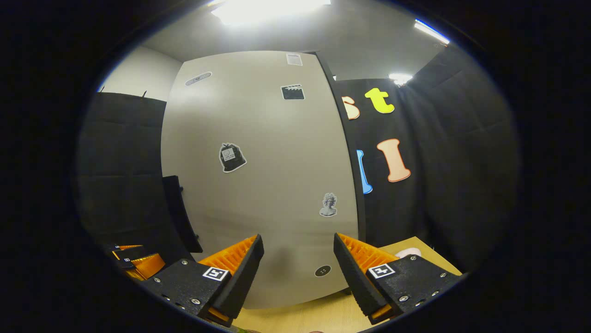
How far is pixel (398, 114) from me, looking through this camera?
About 0.858 meters

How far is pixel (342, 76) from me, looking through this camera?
About 1.051 meters

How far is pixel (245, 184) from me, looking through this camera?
About 0.197 meters

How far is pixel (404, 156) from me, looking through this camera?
About 0.788 meters

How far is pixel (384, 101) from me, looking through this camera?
About 0.909 meters

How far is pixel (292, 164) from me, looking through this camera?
About 0.233 meters

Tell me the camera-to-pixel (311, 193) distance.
About 0.242 meters

